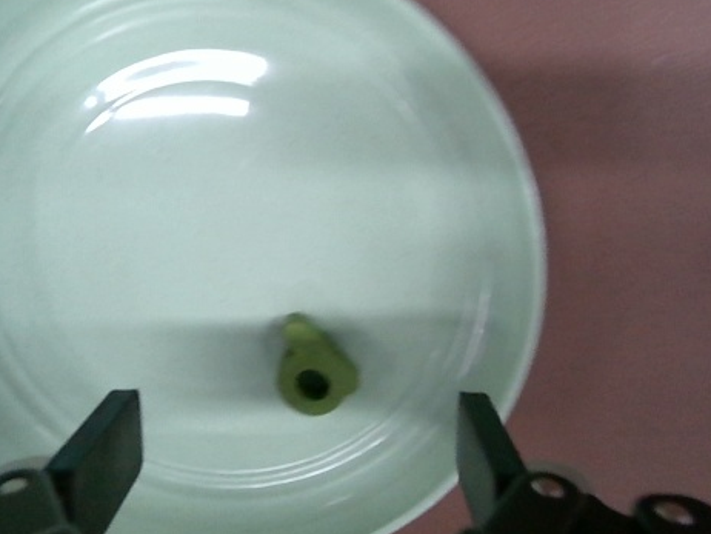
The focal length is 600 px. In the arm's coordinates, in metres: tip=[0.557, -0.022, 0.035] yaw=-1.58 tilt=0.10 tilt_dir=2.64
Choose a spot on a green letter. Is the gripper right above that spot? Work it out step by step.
Green letter: at (311, 370)
Going straight down, the gripper lands at: (308, 376)
Gap right in the picture ≈ 0.000 m
Gap up in the picture ≈ 0.001 m
Picture right, in the arm's axes = (cos(yaw), sin(yaw)) = (cos(-1.58), sin(-1.58)) = (-0.009, -1.000)
Picture up, in the arm's axes = (-sin(yaw), cos(yaw)) = (1.000, -0.009)
Move = gap right × picture right + gap up × picture up = 0.000 × (-0.009, -1.000) + 0.001 × (1.000, -0.009) = (0.001, 0.000) m
New position = tip + move = (0.557, -0.022) + (0.001, 0.000) = (0.558, -0.022) m
Distance to move = √(0.001² + 0.000²) = 0.001 m
Lined up (within 0.02 m)? 0.001 < 0.02, so yes
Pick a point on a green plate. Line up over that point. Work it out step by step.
Green plate: at (23, 137)
Going straight down, the gripper lands at: (308, 376)
Gap right in the picture ≈ -0.089 m
Gap up in the picture ≈ 0.081 m
Picture right, in the arm's axes = (cos(yaw), sin(yaw)) = (cos(-1.58), sin(-1.58)) = (-0.009, -1.000)
Picture up, in the arm's axes = (-sin(yaw), cos(yaw)) = (1.000, -0.009)
Move = gap right × picture right + gap up × picture up = -0.089 × (-0.009, -1.000) + 0.081 × (1.000, -0.009) = (0.082, 0.088) m
New position = tip + move = (0.557, -0.022) + (0.082, 0.088) = (0.639, 0.066) m
Distance to move = √(0.082² + 0.088²) = 0.120 m
Lined up before the move (within 0.02 m)? 0.120 ≥ 0.02, so no
